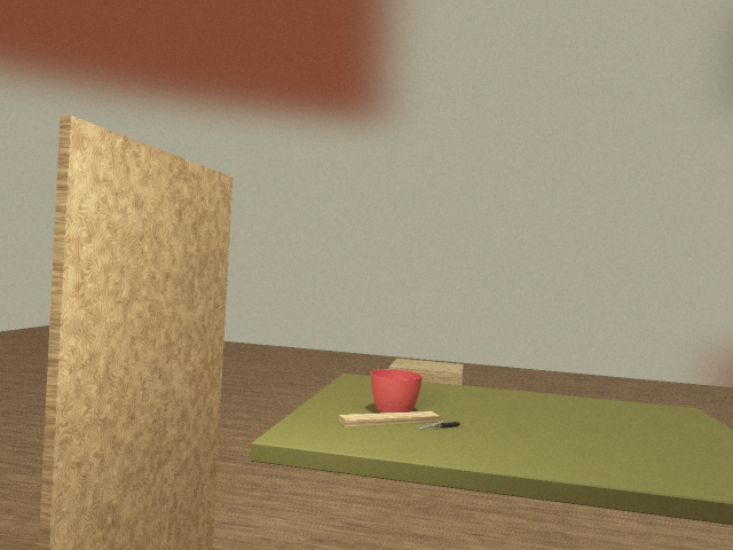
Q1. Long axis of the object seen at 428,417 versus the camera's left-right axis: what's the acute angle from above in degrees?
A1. 21

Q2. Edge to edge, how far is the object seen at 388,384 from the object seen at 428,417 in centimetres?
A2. 2.5

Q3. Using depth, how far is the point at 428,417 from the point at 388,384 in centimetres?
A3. 9.7

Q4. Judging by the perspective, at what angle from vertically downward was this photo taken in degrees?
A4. 89

